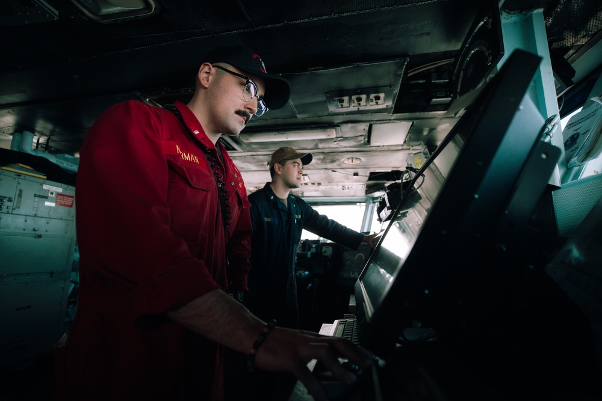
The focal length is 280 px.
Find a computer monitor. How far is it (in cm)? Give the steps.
Pixel: (458, 211)
Opposite edges: (374, 351), (540, 58)
Size in pixels = √((540 - 374)² + (351 - 58)²) = 337 px
Actual size ≈ 43.7 cm
Distance = focal length · actual size / size in pixels = 280 · 43.7 / 337 = 36.3 cm
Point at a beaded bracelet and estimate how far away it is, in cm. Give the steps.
Pixel: (259, 344)
Opposite edges: (247, 368), (273, 318)
Size in pixels = √((273 - 247)² + (368 - 318)²) = 56 px
Actual size ≈ 7.3 cm
Distance = focal length · actual size / size in pixels = 280 · 7.3 / 56 = 36.5 cm
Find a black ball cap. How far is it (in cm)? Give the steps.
Pixel: (254, 68)
Opposite edges: (217, 47), (288, 97)
Size in pixels = √((288 - 217)² + (97 - 47)²) = 87 px
Actual size ≈ 24.7 cm
Distance = focal length · actual size / size in pixels = 280 · 24.7 / 87 = 79.5 cm
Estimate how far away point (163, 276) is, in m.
0.38
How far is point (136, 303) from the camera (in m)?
0.38
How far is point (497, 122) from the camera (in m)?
0.33
